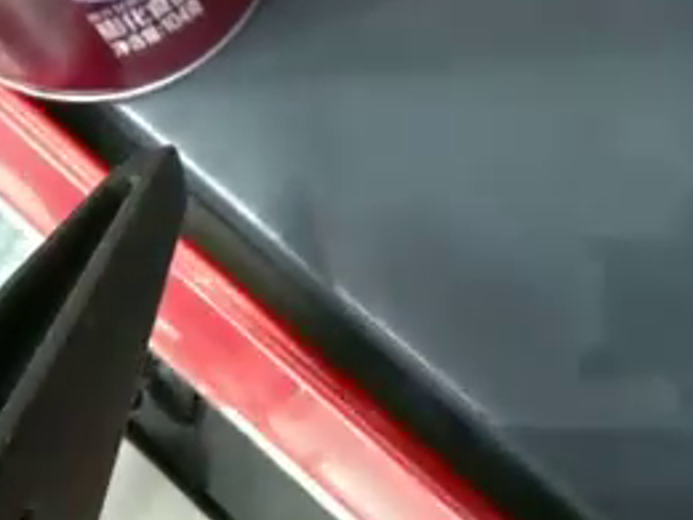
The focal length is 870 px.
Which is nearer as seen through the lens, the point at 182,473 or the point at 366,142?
the point at 366,142

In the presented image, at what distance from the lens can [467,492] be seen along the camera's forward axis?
150 mm

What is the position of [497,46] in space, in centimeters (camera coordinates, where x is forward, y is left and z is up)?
(16.4, -2.9, 4.1)

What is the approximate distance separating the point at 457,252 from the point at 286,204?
0.105ft

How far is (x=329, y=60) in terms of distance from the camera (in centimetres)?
16.7

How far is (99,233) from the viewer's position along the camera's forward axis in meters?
0.106

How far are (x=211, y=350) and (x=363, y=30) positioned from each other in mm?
68

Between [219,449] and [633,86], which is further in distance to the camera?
[219,449]

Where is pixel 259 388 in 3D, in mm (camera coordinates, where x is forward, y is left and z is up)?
(166, 16, -24)

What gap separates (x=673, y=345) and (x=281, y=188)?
0.247 ft

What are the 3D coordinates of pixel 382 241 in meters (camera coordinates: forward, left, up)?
(0.157, -0.007, 0.003)

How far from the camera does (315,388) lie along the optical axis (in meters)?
0.156

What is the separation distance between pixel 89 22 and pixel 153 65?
0.020 m

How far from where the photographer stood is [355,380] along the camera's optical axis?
0.157 metres

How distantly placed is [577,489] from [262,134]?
8.4 cm

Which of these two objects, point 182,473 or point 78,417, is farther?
point 182,473

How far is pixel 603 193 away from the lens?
155 mm

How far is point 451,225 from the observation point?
15.7cm

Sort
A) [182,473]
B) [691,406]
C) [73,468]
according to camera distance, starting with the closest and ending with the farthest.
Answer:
[73,468], [691,406], [182,473]

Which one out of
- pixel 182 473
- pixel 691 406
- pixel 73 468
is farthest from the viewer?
pixel 182 473

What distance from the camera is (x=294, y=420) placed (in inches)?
6.48

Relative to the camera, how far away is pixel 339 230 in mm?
158
